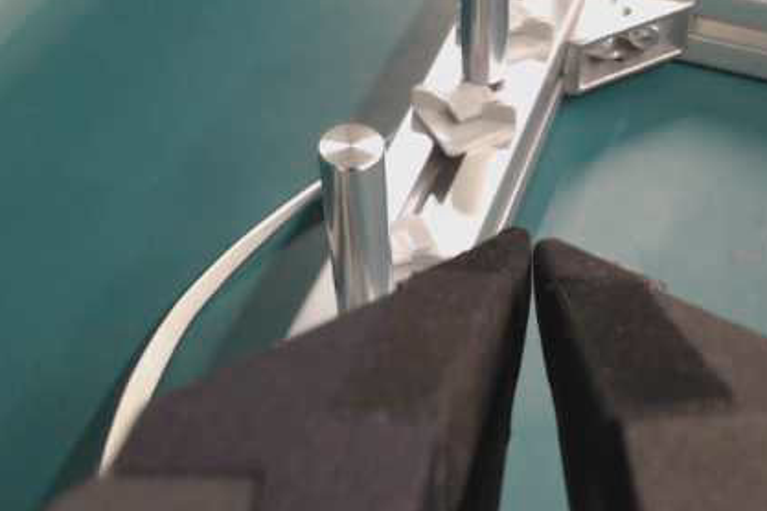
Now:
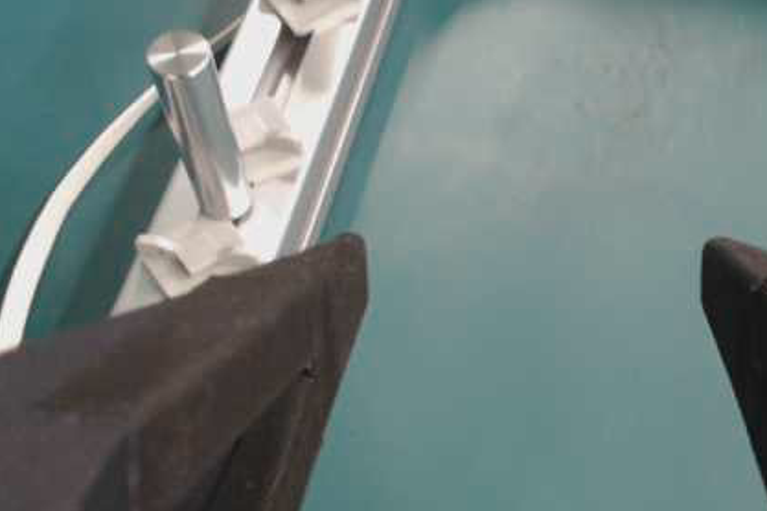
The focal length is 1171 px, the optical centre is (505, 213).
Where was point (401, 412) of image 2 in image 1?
out of view
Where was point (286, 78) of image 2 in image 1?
[432, 199]
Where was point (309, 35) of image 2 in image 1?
[461, 157]
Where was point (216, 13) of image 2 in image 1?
hidden
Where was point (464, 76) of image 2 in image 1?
[610, 216]
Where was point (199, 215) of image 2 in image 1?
hidden
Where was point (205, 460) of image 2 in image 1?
on the gripper
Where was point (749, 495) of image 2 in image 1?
out of view
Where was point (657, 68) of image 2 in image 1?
out of view
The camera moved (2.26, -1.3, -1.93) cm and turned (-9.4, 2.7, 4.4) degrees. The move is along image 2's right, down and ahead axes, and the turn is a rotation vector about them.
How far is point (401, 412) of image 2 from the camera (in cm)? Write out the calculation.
Match in image 1: out of view, so can't triangulate
Depth by eye ≈ 27.1 cm
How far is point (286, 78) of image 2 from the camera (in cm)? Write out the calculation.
Match in image 1: (432, 199)
Lens distortion: small
Corrected for the turn = (432, 199) rotated by (9.4, -2.7, -4.4) degrees = (366, 12)
Disparity in x = 366 - 286 = 80 px
Pixels from centre = 366 - 505 = -139 px
Depth = (focal length × move right - pixels from centre × move ahead) / disparity = (1171 × 2.26 - (-139) × (-1.93)) / 80 = (2646.46 - 268.27) / 80 = 2378.19 / 80 = 29.7 cm
